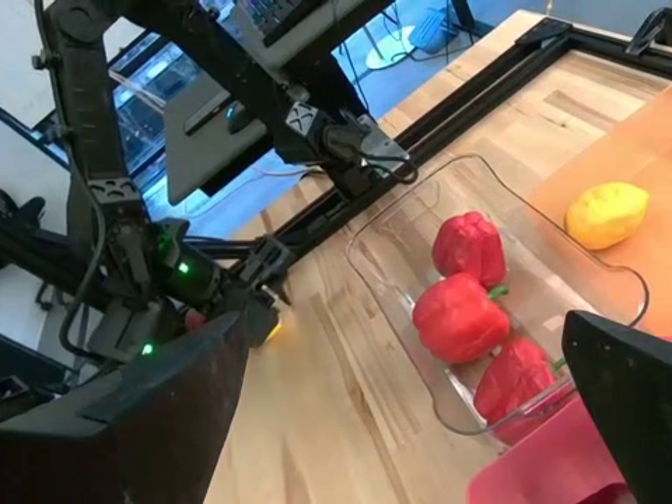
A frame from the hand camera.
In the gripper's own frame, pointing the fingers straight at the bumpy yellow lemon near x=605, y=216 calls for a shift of 0.199 m to the right and 0.058 m down.
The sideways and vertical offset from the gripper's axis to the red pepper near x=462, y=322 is 0.067 m to the right and 0.142 m down.
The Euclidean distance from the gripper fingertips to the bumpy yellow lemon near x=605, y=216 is 0.366 m.
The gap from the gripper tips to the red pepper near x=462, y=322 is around 0.301 m.
